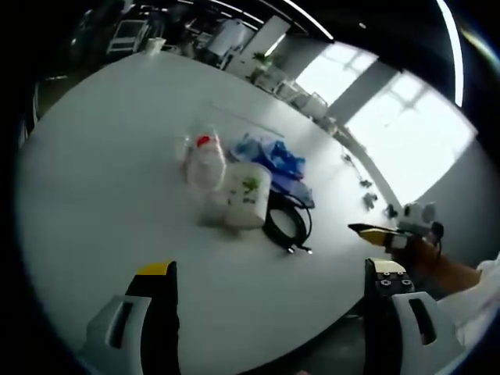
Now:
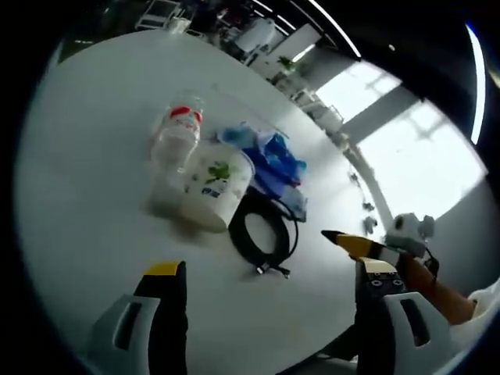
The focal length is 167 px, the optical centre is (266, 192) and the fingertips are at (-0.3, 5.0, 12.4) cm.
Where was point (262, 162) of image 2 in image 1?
[271, 167]
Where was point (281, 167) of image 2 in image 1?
[286, 167]
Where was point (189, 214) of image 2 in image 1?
[234, 220]
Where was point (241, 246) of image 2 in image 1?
[272, 235]
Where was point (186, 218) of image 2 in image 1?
[231, 223]
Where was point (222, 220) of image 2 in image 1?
[262, 219]
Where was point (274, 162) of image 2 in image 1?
[280, 164]
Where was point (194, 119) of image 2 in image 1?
[216, 144]
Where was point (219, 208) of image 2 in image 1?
[258, 211]
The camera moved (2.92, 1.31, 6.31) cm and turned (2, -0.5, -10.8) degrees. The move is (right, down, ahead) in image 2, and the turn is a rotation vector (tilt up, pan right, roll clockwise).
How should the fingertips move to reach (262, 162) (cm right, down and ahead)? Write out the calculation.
Match in image 1: (271, 167)
Lens distortion: small
Corrected for the turn = (271, 167) rotated by (-2, 0.5, 10.8) degrees = (276, 174)
Shift in x = 276 − 262 = 14 px
Pixels from centre = 276 − 266 = 10 px
Depth = (focal length × move right − pixels from centre × move ahead) / shift = (167 × 2.92 − 10 × 6.31) / 14 = (487.64 − 63.1) / 14 = 424.54 / 14 = 30.3 cm
Right of the camera = (x − centre x) × depth / focal length = (262 − 266) × 30.3 / 167 = -0.7 cm
Down from the camera = (y − centre y) × depth / focal length = (162 − 192) × 30.3 / 167 = -5.4 cm
Offset = (right, down, depth) − fingertips = (-0.7, -5.4, 30.3) − (-0.3, 5.0, 12.4) = (-0.4, -10.4, 17.9) cm
Would closing now pinch that exact spot? no
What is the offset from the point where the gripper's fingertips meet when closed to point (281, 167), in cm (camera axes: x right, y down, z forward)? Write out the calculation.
Match in image 1: (286, 167)
Lens distortion: small
Corrected for the turn = (286, 167) rotated by (-2, 0.5, 10.8) degrees = (291, 177)
Shift in x = 291 − 281 = 10 px
Pixels from centre = 291 − 266 = 25 px
Depth = (focal length × move right − pixels from centre × move ahead) / shift = (167 × 2.92 − 25 × 6.31) / 10 = (487.64 − 157.75) / 10 = 329.89 / 10 = 33.0 cm
Right of the camera ≈ 3.0 cm
Down from the camera ≈ -5.1 cm
Offset = (right, down, depth) − fingertips = (3.0, -5.1, 33.0) − (-0.3, 5.0, 12.4) = (3.3, -10.1, 20.6) cm
Would closing now pinch that exact spot? no
